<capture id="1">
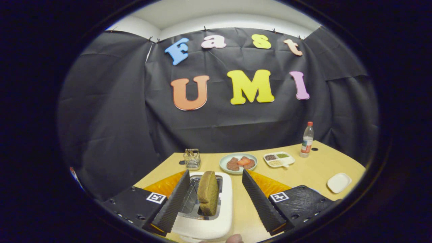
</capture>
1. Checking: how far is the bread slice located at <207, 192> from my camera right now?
About 0.120 m from the camera.
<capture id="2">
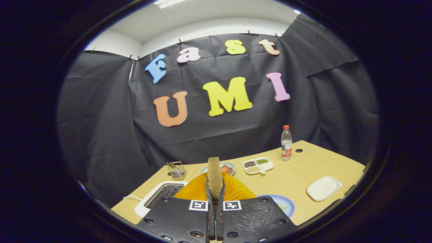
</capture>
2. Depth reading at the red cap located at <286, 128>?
Around 0.495 m.
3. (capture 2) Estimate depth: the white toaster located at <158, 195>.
I'd say 0.196 m.
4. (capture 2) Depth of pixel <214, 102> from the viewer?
Depth: 0.850 m.
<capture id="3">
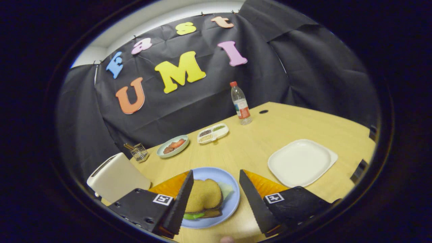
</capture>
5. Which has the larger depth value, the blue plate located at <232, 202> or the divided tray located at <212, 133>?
The divided tray is more distant.
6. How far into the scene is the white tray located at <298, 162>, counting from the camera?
0.175 m from the camera.
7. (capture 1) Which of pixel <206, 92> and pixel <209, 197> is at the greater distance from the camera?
Pixel <206, 92> is the more distant one.
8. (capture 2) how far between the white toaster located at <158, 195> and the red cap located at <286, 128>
Straight line: 0.636 m.
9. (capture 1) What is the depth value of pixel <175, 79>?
About 0.797 m.
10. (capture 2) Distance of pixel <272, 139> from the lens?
The depth is 0.845 m.
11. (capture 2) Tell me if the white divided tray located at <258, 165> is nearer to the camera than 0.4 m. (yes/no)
no
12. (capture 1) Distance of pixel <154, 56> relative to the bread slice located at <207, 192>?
Best guess: 1.206 m.
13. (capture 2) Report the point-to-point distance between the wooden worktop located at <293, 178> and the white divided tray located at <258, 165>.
I get 0.240 m.
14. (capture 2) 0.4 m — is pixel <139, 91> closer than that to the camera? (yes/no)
no
